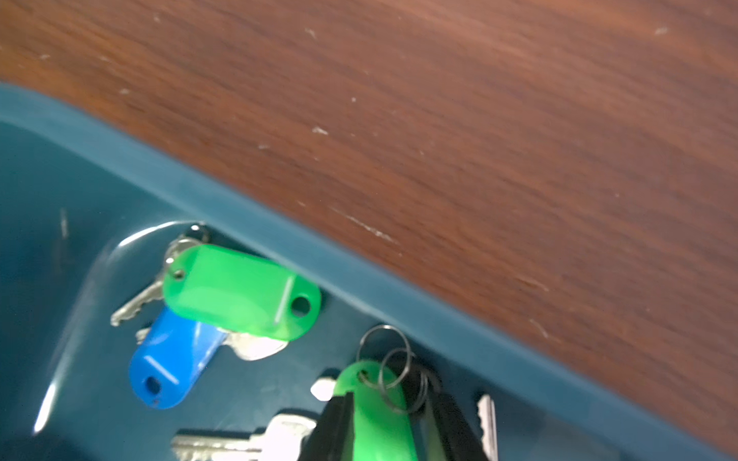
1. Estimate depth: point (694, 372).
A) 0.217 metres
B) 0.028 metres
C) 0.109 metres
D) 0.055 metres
C)
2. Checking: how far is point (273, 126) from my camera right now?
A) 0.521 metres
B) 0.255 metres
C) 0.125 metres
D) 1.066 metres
C)
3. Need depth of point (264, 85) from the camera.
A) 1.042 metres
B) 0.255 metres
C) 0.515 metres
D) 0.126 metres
D)
